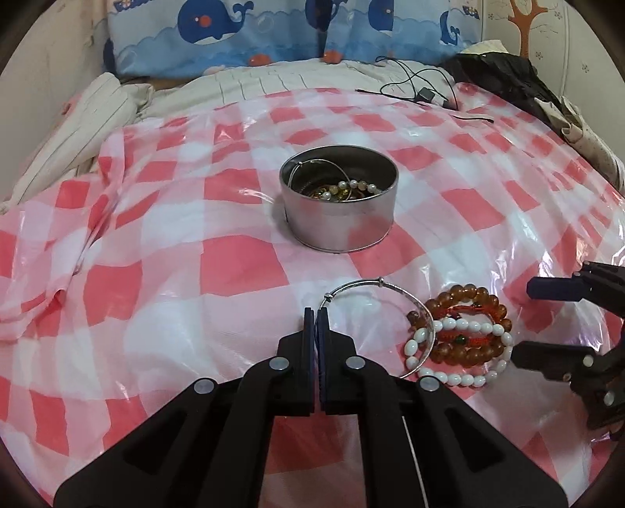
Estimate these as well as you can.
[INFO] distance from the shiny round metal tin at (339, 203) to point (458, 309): 110 mm
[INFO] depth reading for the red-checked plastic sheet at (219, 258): 150 mm
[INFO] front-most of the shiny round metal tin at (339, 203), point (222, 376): point (222, 376)
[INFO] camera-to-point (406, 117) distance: 349 mm
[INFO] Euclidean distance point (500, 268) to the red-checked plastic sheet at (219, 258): 218 mm
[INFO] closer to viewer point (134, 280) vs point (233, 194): point (134, 280)
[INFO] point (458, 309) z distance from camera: 138 mm
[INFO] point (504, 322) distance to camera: 126 mm
